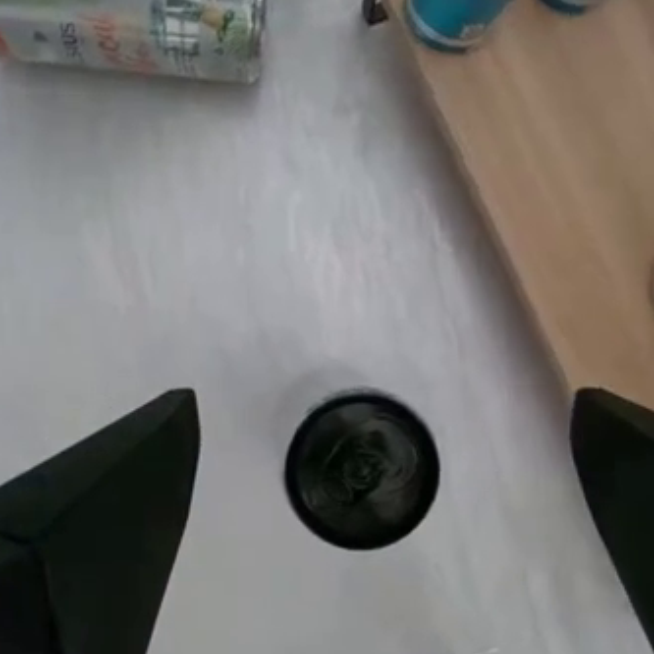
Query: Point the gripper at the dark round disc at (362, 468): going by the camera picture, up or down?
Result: As shown by the wrist cam, the gripper reaches the dark round disc at (362, 468) in aim by moving down.
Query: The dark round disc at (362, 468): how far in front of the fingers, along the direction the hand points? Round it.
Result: Looking down the gripper's axis, the fingertips are behind the dark round disc at (362, 468) by 10 cm.
